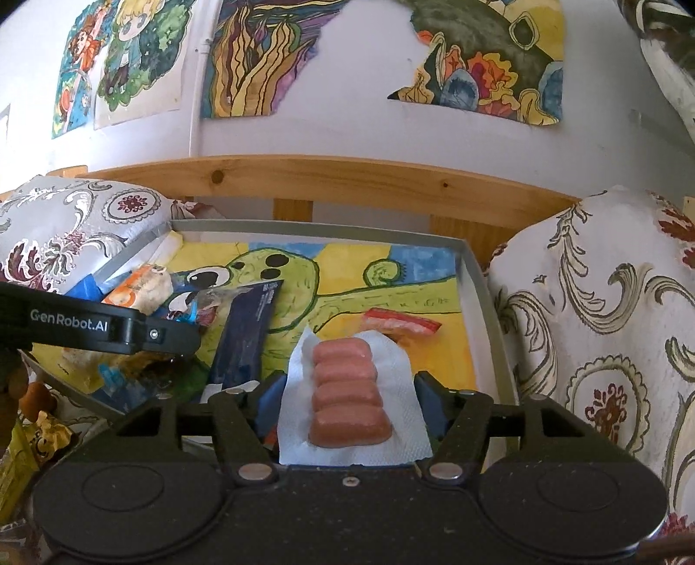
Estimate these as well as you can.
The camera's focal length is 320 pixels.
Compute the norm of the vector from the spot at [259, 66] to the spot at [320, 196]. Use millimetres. about 244 millimetres
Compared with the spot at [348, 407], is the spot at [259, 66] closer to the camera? nope
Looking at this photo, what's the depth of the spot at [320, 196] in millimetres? about 370 millimetres
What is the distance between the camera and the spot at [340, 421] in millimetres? about 123 millimetres
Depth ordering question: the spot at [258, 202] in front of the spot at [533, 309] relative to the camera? nope
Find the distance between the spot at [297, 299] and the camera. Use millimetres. about 275 millimetres
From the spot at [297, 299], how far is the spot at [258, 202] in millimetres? about 182 millimetres
